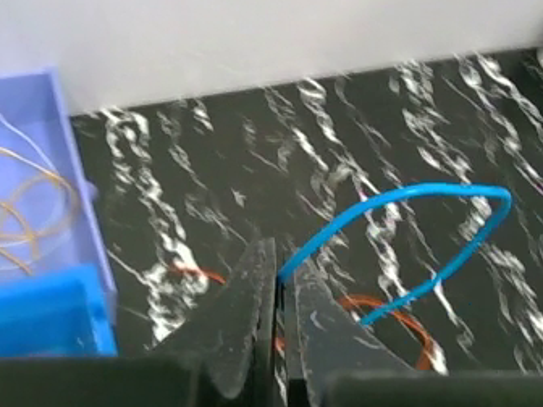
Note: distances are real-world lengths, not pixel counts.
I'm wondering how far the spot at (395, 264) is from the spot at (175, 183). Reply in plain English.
distance from the spot at (175, 183) to the spot at (395, 264) is roughly 9.0 inches
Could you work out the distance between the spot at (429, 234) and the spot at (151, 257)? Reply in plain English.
The estimated distance from the spot at (151, 257) to the spot at (429, 234) is 11.0 inches.
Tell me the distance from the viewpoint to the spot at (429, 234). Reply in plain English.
Looking through the camera, the spot at (429, 234) is about 25.3 inches away.
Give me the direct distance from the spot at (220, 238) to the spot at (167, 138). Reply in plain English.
The estimated distance from the spot at (167, 138) to the spot at (220, 238) is 4.9 inches.
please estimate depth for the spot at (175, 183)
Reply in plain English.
Relative to the camera, the spot at (175, 183) sits at a depth of 24.3 inches.
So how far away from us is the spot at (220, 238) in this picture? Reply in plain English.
Along the camera's viewing axis, the spot at (220, 238) is 23.5 inches out.
